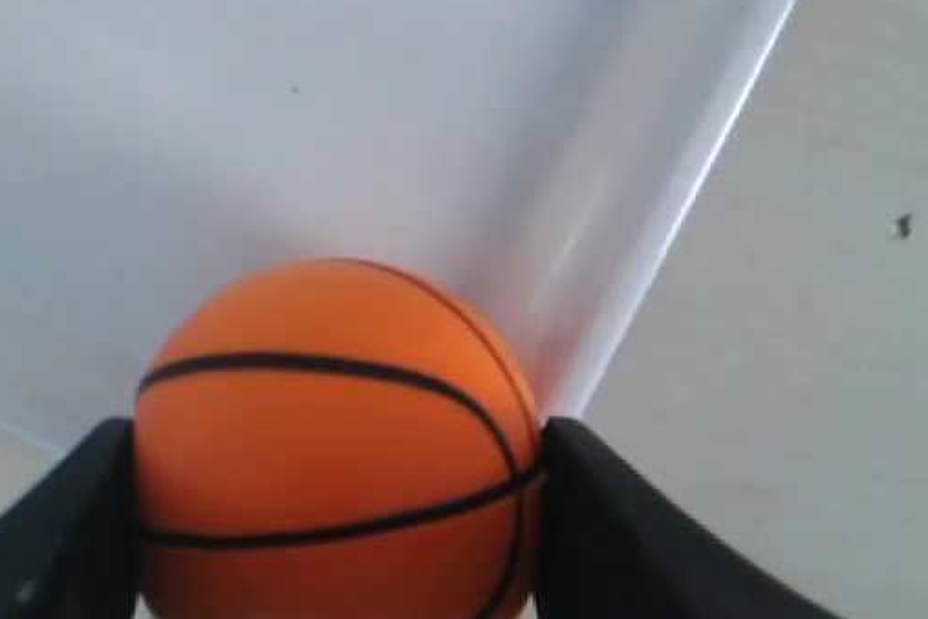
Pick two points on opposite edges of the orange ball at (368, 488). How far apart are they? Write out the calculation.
Actual span ~ 4.8 cm
Opposite edges: (138, 488), (539, 488)
Apparent span = 539 - 138 = 401 px
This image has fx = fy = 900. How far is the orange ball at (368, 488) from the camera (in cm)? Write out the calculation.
Depth = focal length * actual span / apparent span = 900 * 4.8 / 401 = 10.8 cm
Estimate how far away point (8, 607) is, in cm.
7.4
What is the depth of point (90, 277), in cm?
16.3
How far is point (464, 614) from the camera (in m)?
0.074
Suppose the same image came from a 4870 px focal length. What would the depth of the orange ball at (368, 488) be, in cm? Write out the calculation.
Depth = focal length * actual span / apparent span = 4870 * 4.8 / 401 = 58.3 cm
